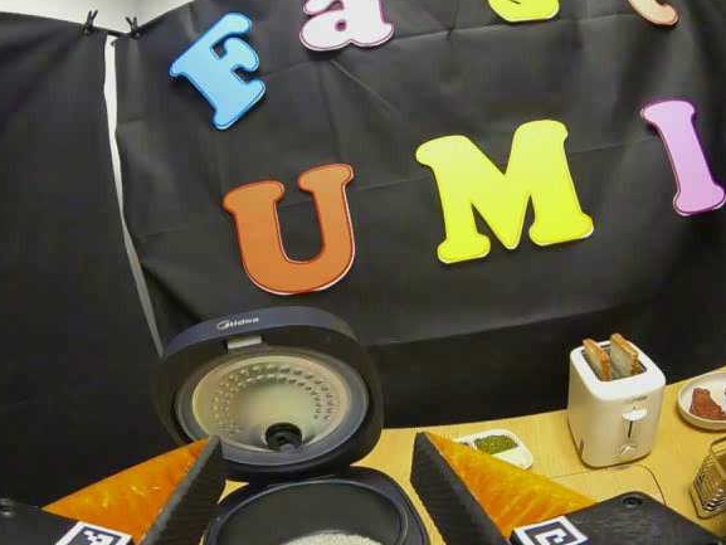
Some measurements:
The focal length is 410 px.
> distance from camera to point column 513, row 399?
Estimated at 81 centimetres.
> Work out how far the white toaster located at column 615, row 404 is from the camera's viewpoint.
42 centimetres, roughly.
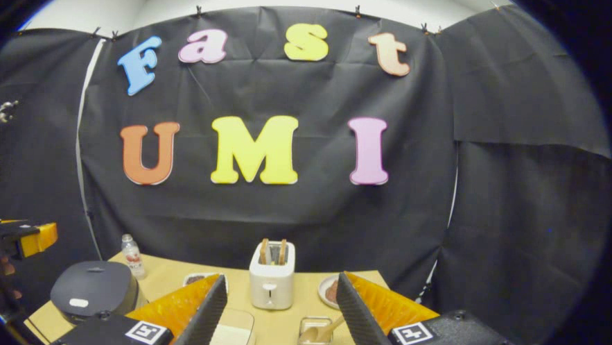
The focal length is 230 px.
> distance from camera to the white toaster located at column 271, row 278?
Estimated at 53 centimetres.
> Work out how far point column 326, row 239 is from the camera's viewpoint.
90 centimetres, roughly.
